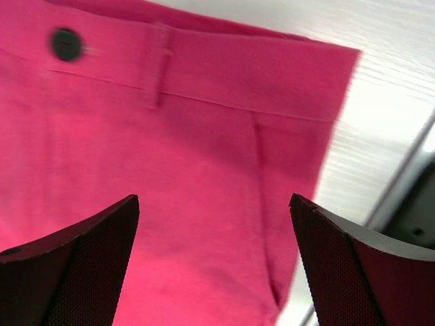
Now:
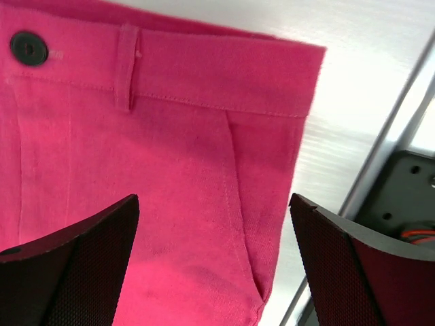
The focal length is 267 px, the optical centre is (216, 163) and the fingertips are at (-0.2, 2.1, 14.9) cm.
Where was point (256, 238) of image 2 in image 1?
[275, 244]
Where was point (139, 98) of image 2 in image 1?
[166, 96]
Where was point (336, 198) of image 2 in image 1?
[361, 209]
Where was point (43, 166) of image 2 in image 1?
[71, 158]
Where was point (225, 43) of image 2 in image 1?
[255, 43]
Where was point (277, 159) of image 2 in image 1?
[302, 164]
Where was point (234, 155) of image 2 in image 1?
[257, 157]
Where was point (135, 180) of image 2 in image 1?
[157, 177]
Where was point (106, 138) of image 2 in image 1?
[132, 134]
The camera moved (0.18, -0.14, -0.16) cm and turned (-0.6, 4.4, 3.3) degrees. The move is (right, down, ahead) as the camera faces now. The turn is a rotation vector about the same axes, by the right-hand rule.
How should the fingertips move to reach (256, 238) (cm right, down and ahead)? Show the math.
In image 1: (275, 244)
Lens distortion: small
Without the rotation = (275, 244) rotated by (0.6, -4.4, -3.3) degrees = (258, 237)
Shift in x = 258 - 256 = 2 px, too small to triangulate
Depth by eye: about 21.3 cm
Right of the camera = (x - centre x) * depth / focal length = (256 - 216) * 21.3 / 267 = 3.2 cm
Down from the camera = (y - centre y) * depth / focal length = (238 - 163) * 21.3 / 267 = 6.0 cm
Offset = (right, down, depth) - fingertips = (3.2, 6.0, 21.3) - (-0.2, 2.1, 14.9) = (3.4, 3.9, 6.4) cm
Between the fingers? no
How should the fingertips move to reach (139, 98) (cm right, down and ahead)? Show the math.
In image 1: (166, 96)
Lens distortion: small
Without the rotation = (166, 96) rotated by (0.6, -4.4, -3.3) degrees = (140, 95)
Shift in y = 95 - 98 = -3 px, too small to triangulate
Depth by eye: about 18.0 cm
Right of the camera = (x - centre x) * depth / focal length = (139 - 216) * 18.0 / 267 = -5.2 cm
Down from the camera = (y - centre y) * depth / focal length = (98 - 163) * 18.0 / 267 = -4.4 cm
Offset = (right, down, depth) - fingertips = (-5.2, -4.4, 18.0) - (-0.2, 2.1, 14.9) = (-5.0, -6.5, 3.1) cm
Between the fingers? no
